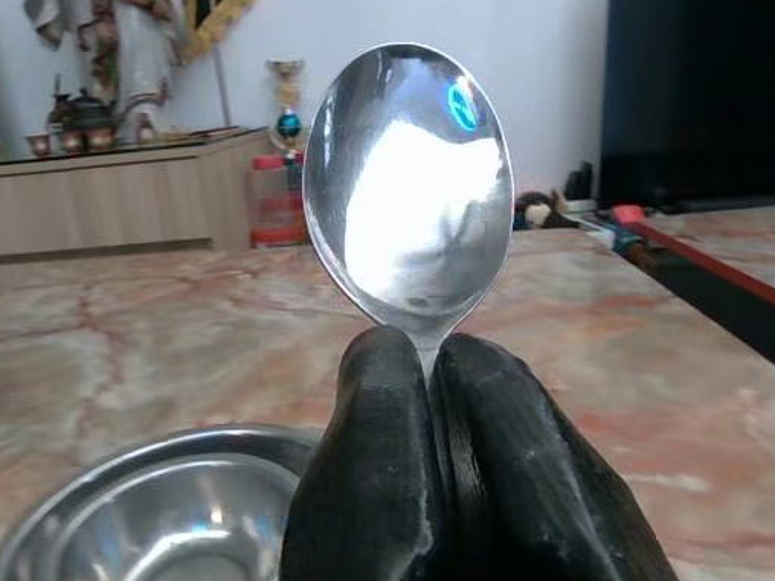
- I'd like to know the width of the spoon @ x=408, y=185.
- The breadth of the spoon @ x=408, y=185 is about 4.5 centimeters.
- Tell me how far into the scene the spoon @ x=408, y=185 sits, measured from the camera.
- Measured from the camera, the spoon @ x=408, y=185 is 11.9 centimeters away.
